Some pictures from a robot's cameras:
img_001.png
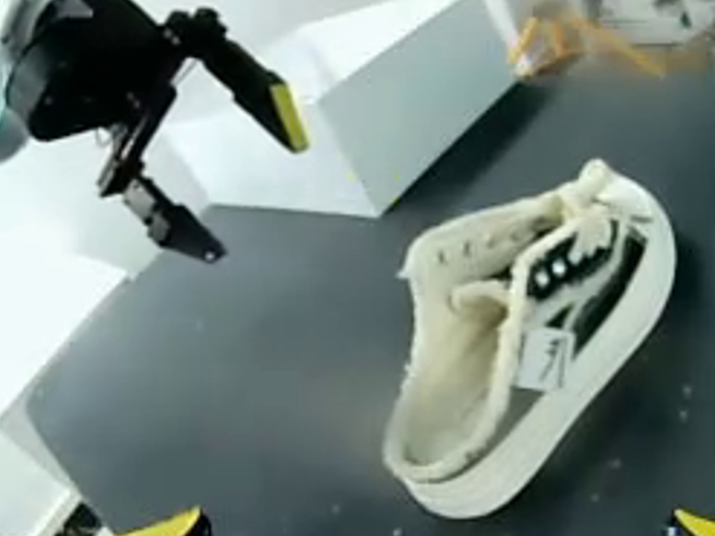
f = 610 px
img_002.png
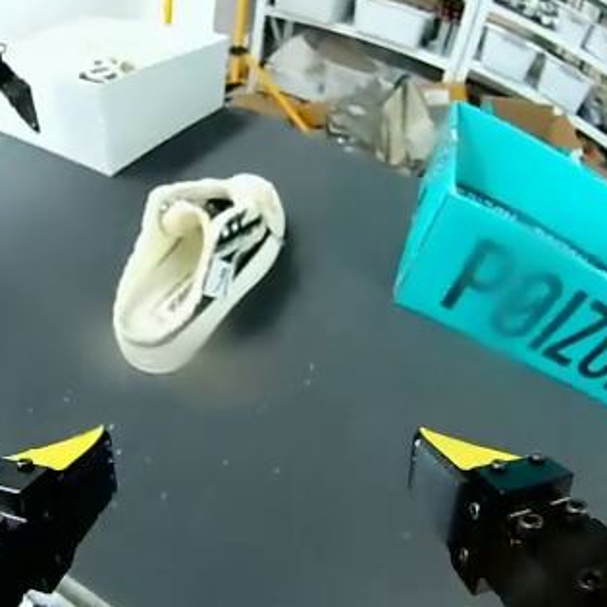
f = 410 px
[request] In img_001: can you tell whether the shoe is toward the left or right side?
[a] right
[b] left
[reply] a
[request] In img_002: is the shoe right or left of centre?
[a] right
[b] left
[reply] b
